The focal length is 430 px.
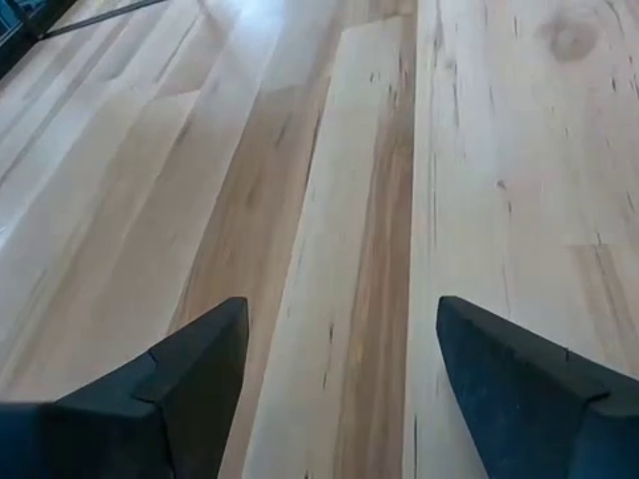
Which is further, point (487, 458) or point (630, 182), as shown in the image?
point (630, 182)

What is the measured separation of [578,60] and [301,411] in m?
0.173

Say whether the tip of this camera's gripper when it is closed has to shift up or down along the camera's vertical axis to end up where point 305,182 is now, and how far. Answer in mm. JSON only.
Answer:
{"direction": "up", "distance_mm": 44}

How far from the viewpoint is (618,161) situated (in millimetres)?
142

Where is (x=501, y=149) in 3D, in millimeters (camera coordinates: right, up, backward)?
(67, 33, -161)

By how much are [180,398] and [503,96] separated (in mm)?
171

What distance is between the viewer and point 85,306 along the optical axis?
18.1 centimetres

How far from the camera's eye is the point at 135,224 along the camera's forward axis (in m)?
0.205

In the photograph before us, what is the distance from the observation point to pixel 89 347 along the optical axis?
0.545 ft

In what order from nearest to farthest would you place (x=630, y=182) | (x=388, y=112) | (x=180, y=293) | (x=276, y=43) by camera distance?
1. (x=630, y=182)
2. (x=180, y=293)
3. (x=388, y=112)
4. (x=276, y=43)

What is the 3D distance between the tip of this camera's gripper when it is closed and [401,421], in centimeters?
3.2

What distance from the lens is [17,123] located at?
0.335 meters

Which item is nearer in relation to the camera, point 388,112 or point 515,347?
point 515,347

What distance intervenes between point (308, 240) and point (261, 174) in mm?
50

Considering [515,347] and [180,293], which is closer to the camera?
[515,347]

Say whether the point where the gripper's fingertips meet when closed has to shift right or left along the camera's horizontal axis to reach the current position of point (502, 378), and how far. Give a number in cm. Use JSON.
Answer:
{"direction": "right", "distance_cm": 2.6}

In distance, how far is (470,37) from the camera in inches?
8.26

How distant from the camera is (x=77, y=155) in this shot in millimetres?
269

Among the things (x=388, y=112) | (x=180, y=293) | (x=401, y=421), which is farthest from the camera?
(x=388, y=112)

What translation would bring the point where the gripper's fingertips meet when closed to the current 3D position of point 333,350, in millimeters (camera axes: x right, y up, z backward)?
(-3, -14, -24)

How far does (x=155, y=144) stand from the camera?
9.67 inches

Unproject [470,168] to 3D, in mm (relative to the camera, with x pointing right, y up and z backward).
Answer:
(56, 26, -160)

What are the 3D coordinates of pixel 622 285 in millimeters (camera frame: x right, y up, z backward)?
(82, -13, -118)

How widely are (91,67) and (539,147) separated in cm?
35.6

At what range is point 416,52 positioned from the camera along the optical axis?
0.218 m

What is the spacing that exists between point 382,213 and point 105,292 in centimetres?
12.2

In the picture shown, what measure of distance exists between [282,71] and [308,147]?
76 millimetres
